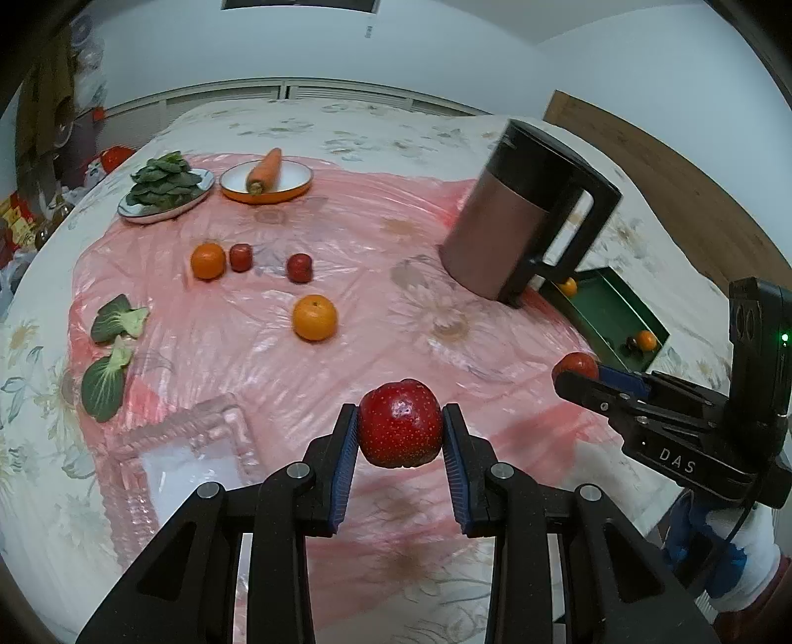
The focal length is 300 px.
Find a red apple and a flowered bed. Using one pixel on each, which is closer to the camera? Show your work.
Red apple: at (400, 430), depth ~ 9.8 cm
Flowered bed: at (346, 129), depth ~ 78.2 cm
Depths: 9.8 < 78.2
Closer: red apple
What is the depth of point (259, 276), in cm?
32.1
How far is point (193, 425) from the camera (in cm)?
18.8
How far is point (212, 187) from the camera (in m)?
0.41
